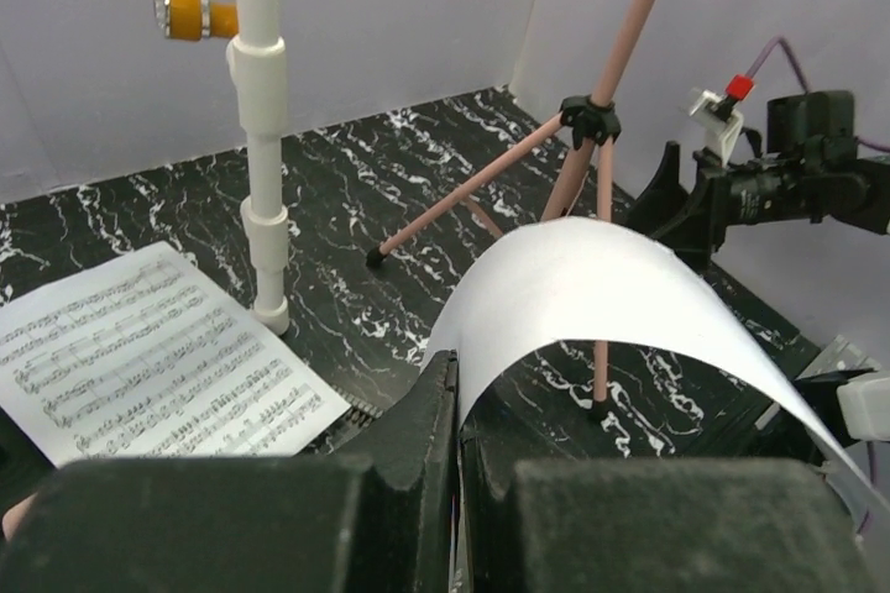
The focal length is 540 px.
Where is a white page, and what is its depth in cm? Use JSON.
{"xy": [126, 363], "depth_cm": 49.1}
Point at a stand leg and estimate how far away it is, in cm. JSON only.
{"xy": [553, 126], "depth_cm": 52.1}
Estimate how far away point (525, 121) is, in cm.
100.1
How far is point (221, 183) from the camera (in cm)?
72.9
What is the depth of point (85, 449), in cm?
43.4
